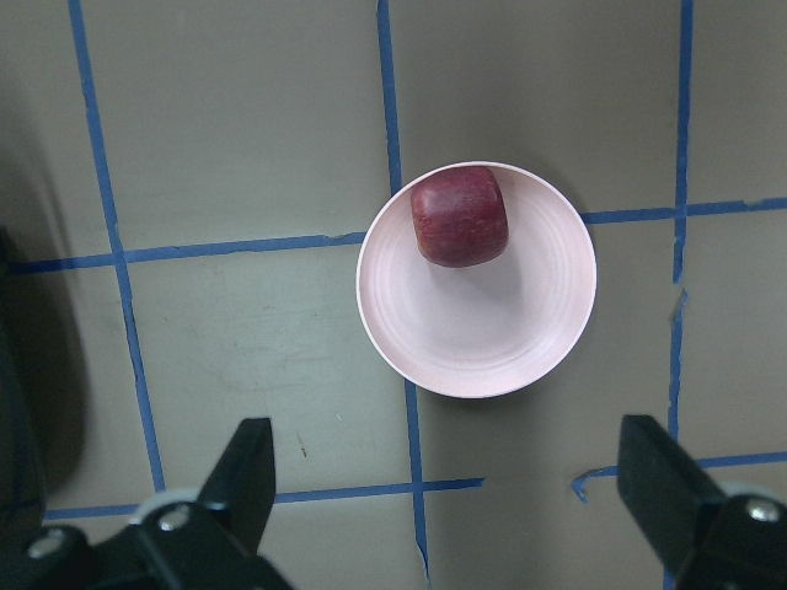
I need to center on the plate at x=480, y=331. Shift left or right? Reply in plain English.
Confirmed: right.
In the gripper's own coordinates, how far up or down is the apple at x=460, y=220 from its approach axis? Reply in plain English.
Offset is 0.038 m up.
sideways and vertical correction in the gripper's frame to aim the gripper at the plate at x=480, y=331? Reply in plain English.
You'd move 0.047 m right and 0.064 m down.
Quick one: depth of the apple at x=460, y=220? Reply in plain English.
Roughly 0.402 m.
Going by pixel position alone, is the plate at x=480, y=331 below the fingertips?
No.
